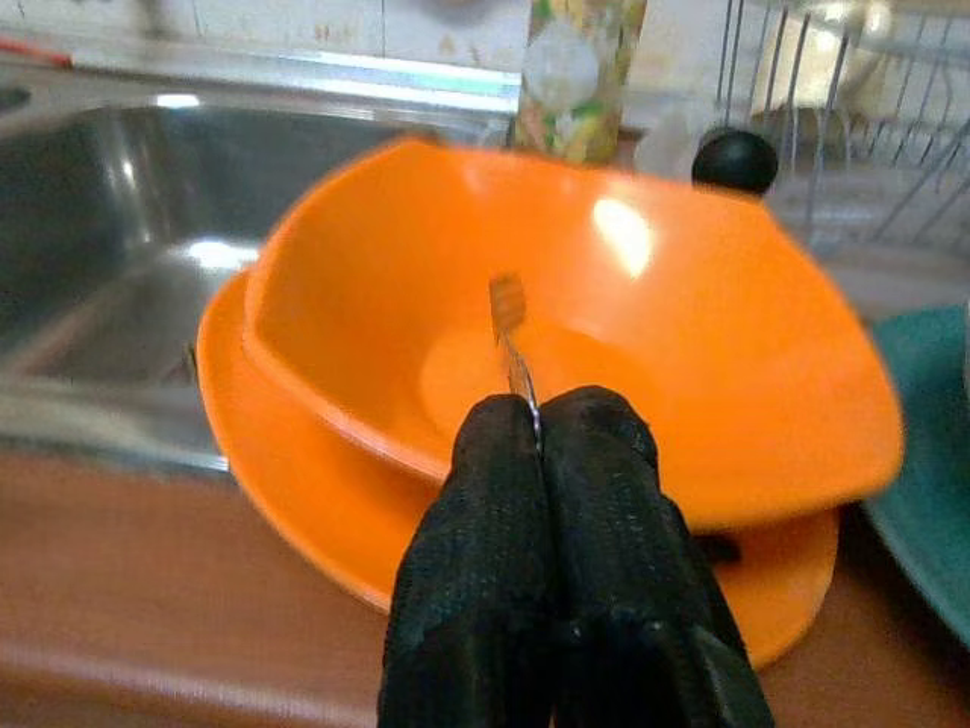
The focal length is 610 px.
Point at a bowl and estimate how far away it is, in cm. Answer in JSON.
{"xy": [672, 294], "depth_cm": 24.9}
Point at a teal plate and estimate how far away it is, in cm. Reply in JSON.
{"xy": [920, 516], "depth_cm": 18.3}
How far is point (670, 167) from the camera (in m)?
0.428
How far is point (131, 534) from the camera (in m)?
0.183
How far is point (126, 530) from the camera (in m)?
0.184
